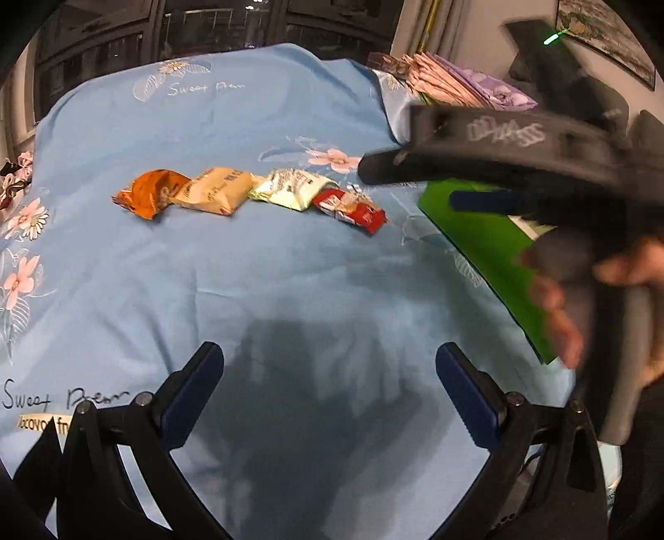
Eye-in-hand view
[request] Please tell me the depth of the green box at column 482, row 245 as seen from the camera.
[reply] 24.0 cm.
[request] Compute the depth difference, pixel column 361, row 362 minus pixel column 213, row 473.
[reply] 6.9 cm.
[request] At what distance from the camera does the orange packet at column 147, row 197 appear?
[reply] 20.3 cm.
[request] Which one is less deep in the scene, pixel column 400, row 134 or the red packet at column 351, row 208?
[reply] The red packet at column 351, row 208.
[request] Let me know whether the tan packet at column 216, row 189 is farther from the camera than 20 cm. Answer yes or no.
[reply] Yes.
[request] Distance from camera to pixel column 400, row 138: does it exceed 26 cm? Answer yes or no.
[reply] Yes.
[request] I want the depth gap: how far behind pixel column 233, row 408 is pixel column 344, row 196?
[reply] 15.9 cm.
